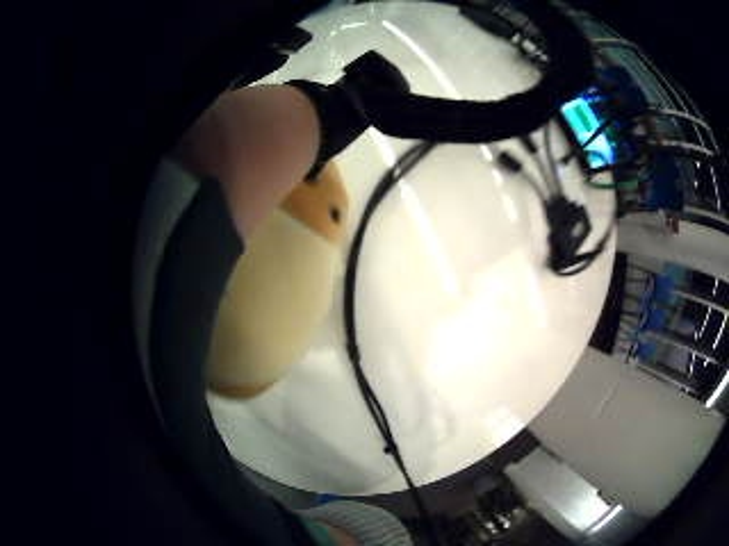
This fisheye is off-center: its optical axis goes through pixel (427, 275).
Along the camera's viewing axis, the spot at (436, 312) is 15.1 centimetres out.
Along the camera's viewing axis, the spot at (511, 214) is 16.2 centimetres out.
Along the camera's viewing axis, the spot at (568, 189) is 18.8 centimetres out.
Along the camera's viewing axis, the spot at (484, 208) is 15.2 centimetres out.
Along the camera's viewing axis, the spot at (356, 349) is 12.7 centimetres out.
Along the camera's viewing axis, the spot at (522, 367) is 19.9 centimetres out.
